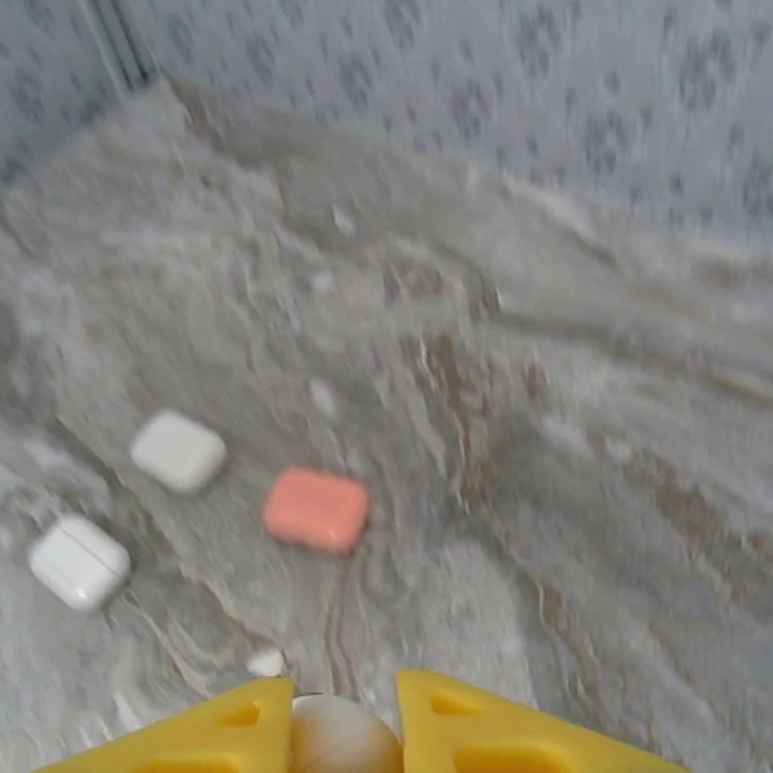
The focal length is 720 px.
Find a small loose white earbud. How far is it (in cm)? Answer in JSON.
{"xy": [267, 662], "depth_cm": 38.1}
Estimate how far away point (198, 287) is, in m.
0.562
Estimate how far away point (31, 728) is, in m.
0.383
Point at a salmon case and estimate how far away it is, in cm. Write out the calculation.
Location: (315, 510)
Opposite edges: (269, 497), (367, 522)
Apparent size = √((367 - 269)² + (522 - 497)²) = 101 px
Physical size ≈ 5.9 cm
Distance from the camera = focal length · physical size / apparent size = 720 · 5.9 / 101 = 42.1 cm
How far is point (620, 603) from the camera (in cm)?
36.6
